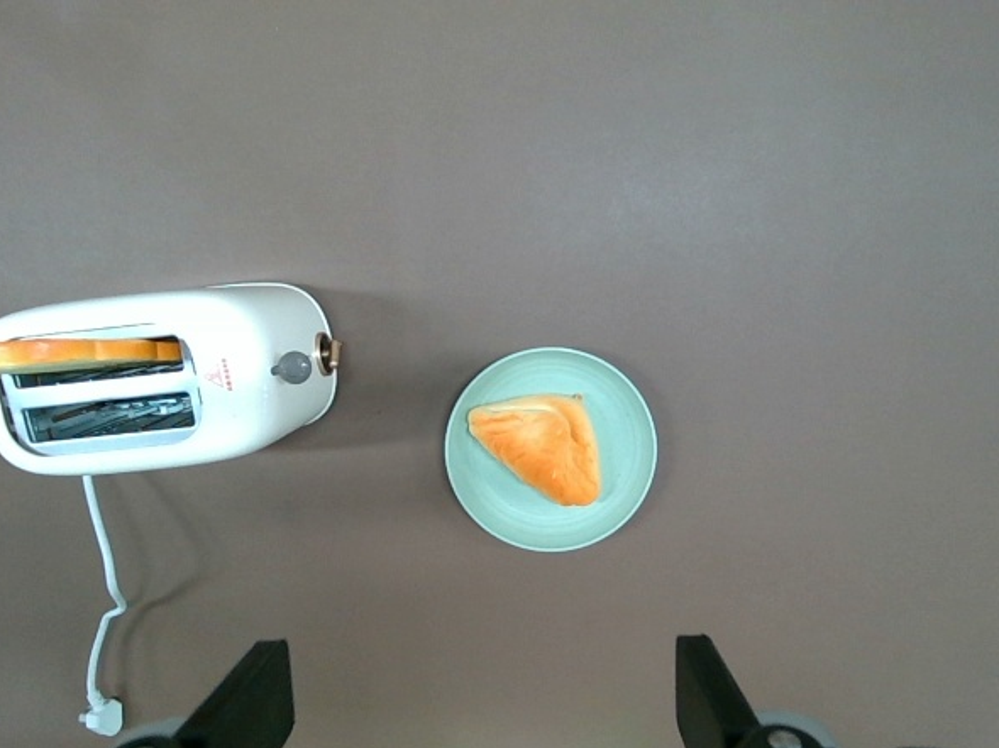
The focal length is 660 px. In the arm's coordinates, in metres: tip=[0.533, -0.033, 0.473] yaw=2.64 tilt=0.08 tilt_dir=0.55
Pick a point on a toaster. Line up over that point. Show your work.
Toaster: pixel (249, 379)
Spot straight below the gripper: (541, 367)
Error right in the picture: about -0.207 m
Error up in the picture: about 0.014 m
Picture right, in the arm's axes = (cos(yaw), sin(yaw)) = (cos(2.64), sin(2.64)) = (-0.877, 0.481)
Picture up, in the arm's axes = (-sin(yaw), cos(yaw)) = (-0.481, -0.877)
Move = error right * picture right + error up * picture up = -0.207 * (-0.877, 0.481) + 0.014 * (-0.481, -0.877) = (0.175, -0.112) m
Target = tip + move = (0.533, -0.033) + (0.175, -0.112) = (0.708, -0.145) m
Distance to move = sqrt(0.175^2 + (-0.112)^2) = 0.208 m
Already lined up (within 0.02 m)? 0.208 >= 0.02, so no
